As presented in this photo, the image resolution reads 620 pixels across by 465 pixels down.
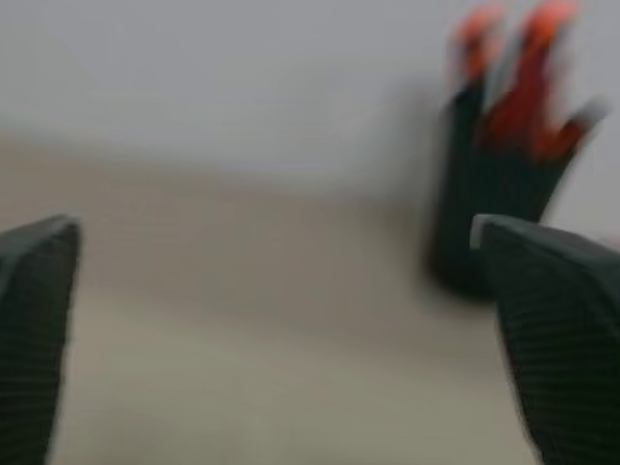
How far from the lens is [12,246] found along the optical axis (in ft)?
0.264

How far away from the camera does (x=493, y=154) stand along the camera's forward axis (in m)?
0.388

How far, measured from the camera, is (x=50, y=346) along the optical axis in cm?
8.6

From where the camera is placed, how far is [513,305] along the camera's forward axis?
3.88 inches

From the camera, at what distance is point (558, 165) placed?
0.397m

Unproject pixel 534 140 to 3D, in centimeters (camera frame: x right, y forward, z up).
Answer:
(12.3, 39.3, 5.1)

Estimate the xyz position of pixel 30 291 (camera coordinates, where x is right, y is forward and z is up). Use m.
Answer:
(-0.033, 0.078, -0.007)

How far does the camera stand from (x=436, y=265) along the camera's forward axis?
43.0 cm

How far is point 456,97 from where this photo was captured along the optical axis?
0.391m

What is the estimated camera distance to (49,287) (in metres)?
0.086

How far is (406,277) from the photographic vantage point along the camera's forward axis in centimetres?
46.2
